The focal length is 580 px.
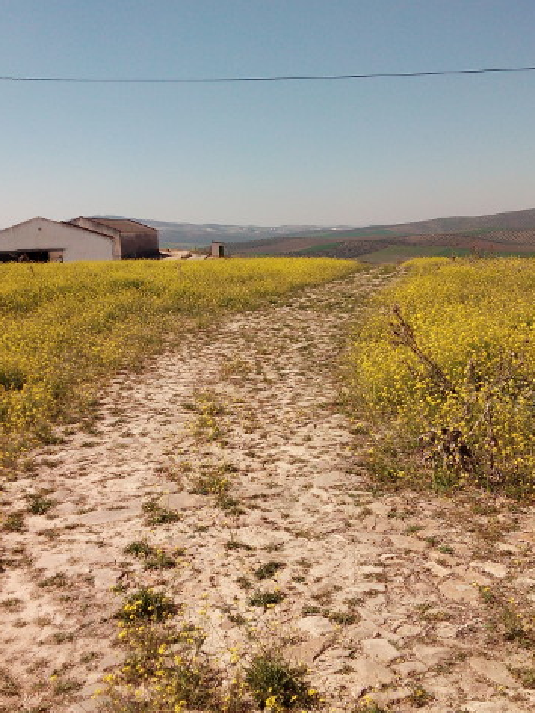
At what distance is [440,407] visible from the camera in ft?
27.7

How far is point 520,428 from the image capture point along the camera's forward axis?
738 cm

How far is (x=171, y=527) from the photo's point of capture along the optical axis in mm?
5620

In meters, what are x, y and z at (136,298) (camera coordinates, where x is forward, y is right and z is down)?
(19.97, -4.55, -1.99)

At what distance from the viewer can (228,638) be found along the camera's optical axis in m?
4.06

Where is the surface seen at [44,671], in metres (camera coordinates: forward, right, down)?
(3.78, -1.54, 2.18)

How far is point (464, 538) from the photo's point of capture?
5.33 metres

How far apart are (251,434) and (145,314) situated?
10.4 metres

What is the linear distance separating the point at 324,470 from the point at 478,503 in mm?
1784

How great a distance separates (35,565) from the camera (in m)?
5.02

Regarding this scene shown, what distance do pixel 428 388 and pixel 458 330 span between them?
10.6 feet

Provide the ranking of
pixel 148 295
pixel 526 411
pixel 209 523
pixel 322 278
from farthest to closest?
pixel 322 278
pixel 148 295
pixel 526 411
pixel 209 523

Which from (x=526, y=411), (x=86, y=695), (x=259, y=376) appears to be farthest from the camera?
(x=259, y=376)

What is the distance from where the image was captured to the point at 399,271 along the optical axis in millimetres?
31540

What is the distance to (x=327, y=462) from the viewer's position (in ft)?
23.5

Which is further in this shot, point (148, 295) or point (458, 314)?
point (148, 295)

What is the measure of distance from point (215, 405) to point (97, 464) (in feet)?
8.94

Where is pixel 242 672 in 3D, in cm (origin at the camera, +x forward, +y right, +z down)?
(373, -17, 212)

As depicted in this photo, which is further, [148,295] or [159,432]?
[148,295]

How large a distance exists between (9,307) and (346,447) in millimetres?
13691

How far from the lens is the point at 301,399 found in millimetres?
9852

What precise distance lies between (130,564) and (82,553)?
1.73 ft

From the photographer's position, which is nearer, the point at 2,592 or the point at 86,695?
the point at 86,695
